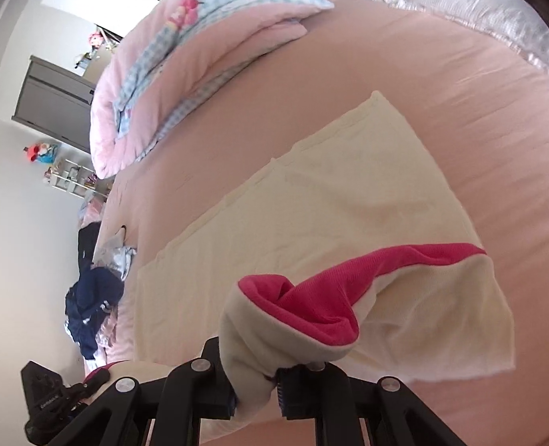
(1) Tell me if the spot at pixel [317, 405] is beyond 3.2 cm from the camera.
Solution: Yes.
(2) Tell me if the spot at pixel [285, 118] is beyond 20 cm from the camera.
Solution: Yes.
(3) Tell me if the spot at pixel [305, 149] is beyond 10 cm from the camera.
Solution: Yes.
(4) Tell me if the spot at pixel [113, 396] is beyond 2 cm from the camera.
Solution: Yes.
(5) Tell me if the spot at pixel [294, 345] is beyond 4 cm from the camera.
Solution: Yes.
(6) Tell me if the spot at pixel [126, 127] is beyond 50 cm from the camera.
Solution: Yes.
